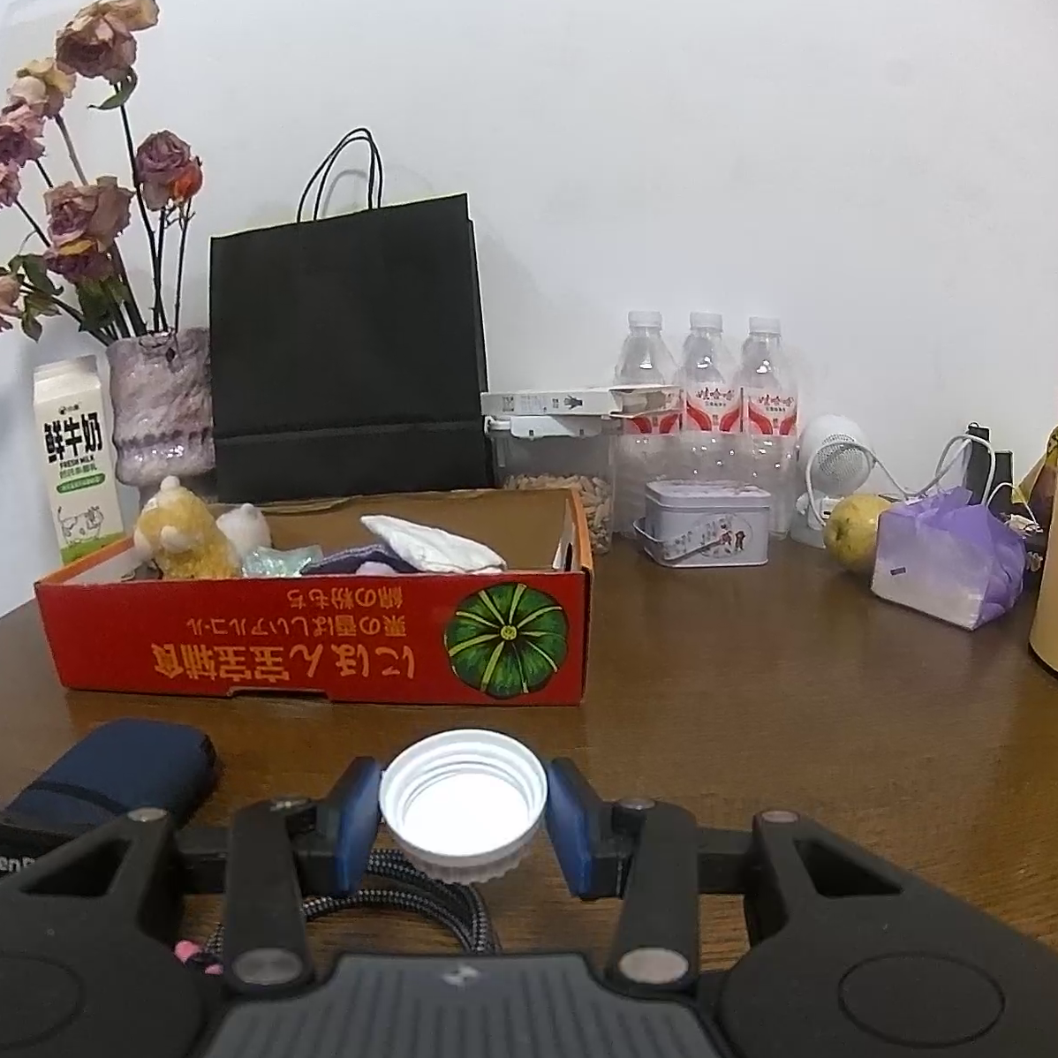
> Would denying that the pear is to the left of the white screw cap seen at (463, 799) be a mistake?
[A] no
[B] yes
A
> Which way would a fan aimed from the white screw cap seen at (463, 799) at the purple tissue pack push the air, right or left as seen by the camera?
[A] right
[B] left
A
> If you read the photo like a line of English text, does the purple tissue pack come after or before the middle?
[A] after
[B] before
A
